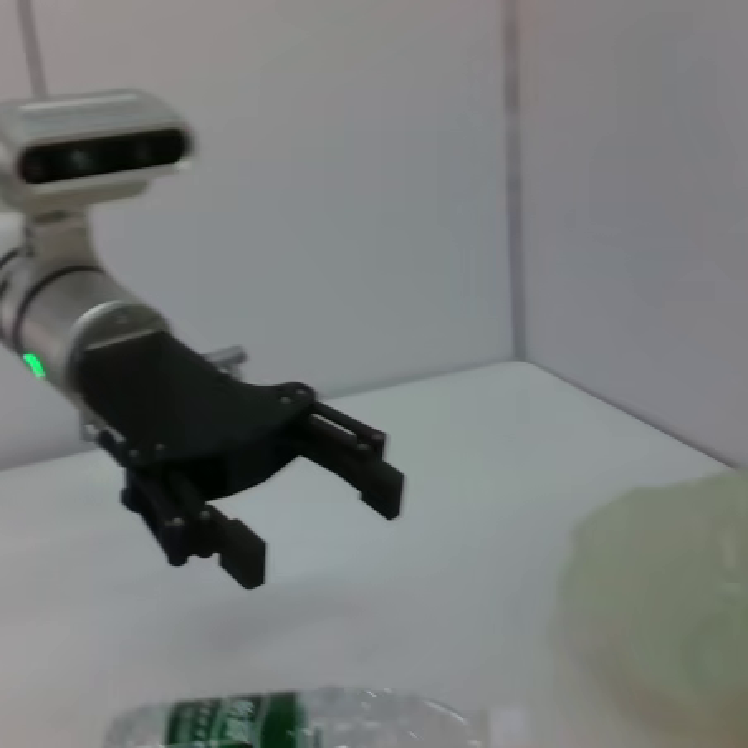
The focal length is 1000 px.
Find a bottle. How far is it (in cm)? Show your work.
Pixel: (295, 745)
Endpoints: (105, 740), (477, 740)
Size in the image = 477 - 105 = 372 px
Actual size ≈ 15.4 cm
Depth = focal length × actual size / size in the image = 1000 × 15.4 / 372 = 41.4 cm
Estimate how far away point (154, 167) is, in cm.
42.7
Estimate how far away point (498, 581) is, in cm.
60.6
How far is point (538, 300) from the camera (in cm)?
93.9
